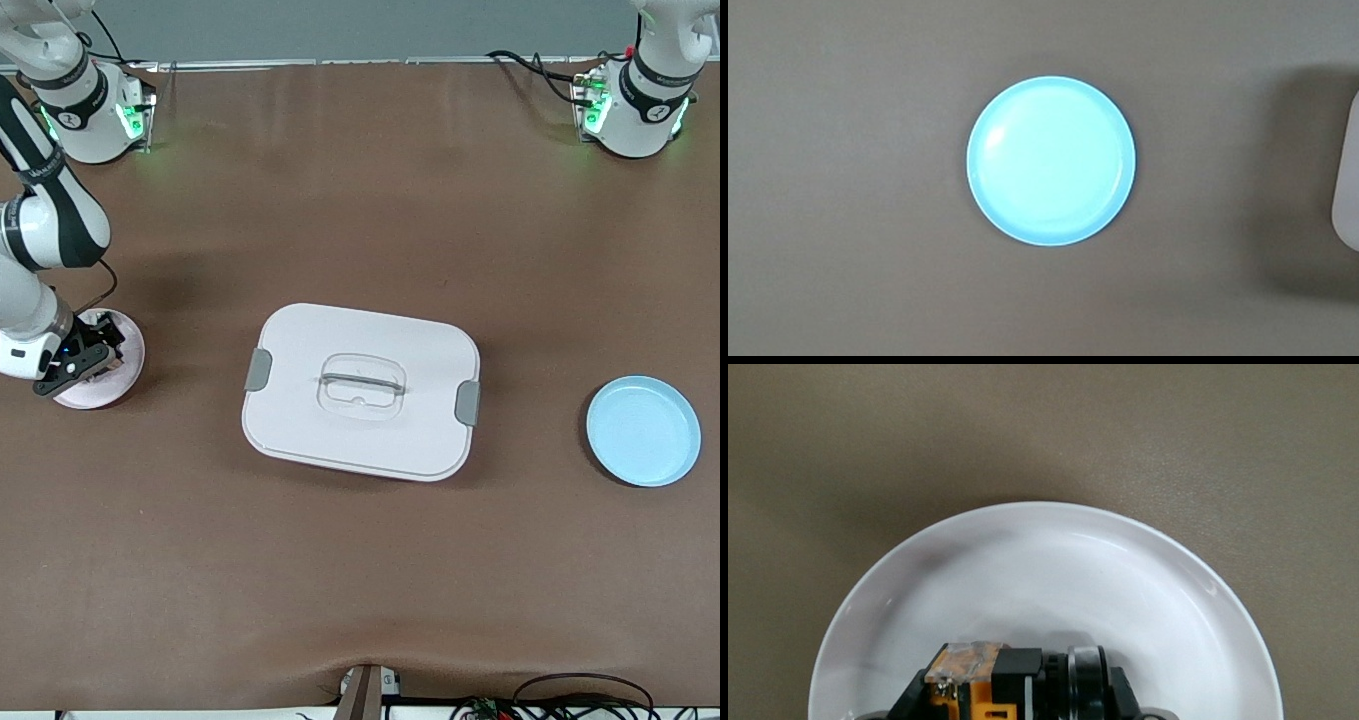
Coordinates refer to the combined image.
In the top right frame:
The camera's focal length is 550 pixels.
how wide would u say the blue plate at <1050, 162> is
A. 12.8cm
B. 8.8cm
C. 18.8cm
C.

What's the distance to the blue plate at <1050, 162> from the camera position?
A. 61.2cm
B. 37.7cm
A.

